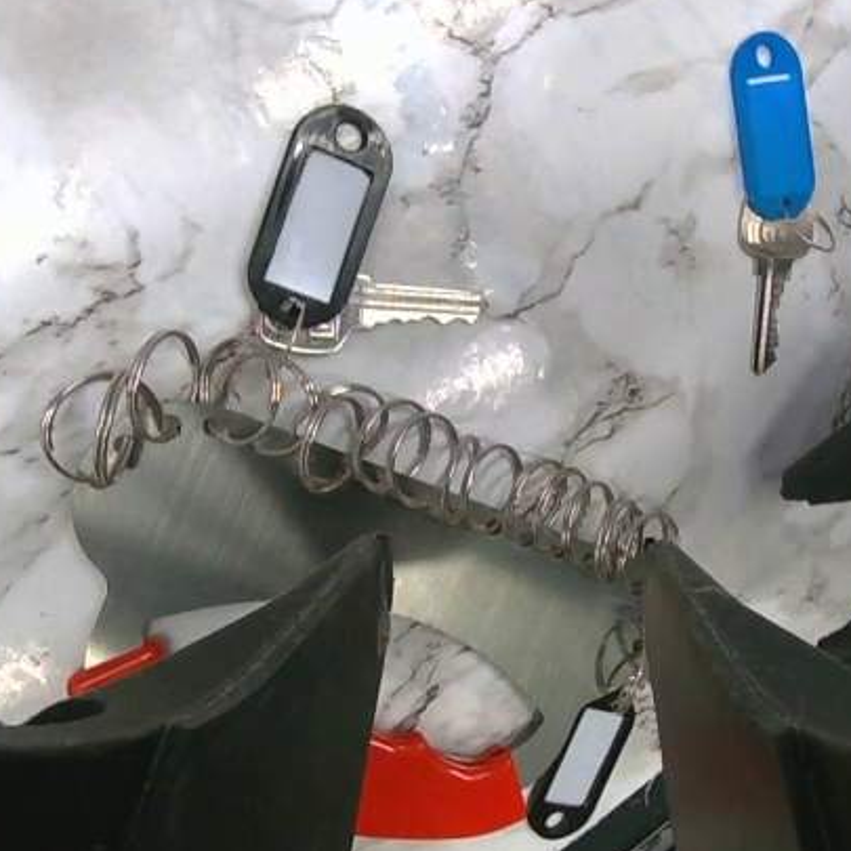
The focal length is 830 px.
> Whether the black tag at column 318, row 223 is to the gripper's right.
no
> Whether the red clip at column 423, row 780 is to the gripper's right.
no
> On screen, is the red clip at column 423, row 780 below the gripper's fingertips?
Yes.
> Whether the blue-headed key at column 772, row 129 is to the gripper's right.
yes
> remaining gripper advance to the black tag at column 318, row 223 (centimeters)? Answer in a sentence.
The approach depth from the fingertips to the black tag at column 318, row 223 is about 7.1 cm.
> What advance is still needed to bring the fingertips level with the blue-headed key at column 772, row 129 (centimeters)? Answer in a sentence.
Along the tool axis, the blue-headed key at column 772, row 129 sits beyond the tool tip by 12.6 cm.
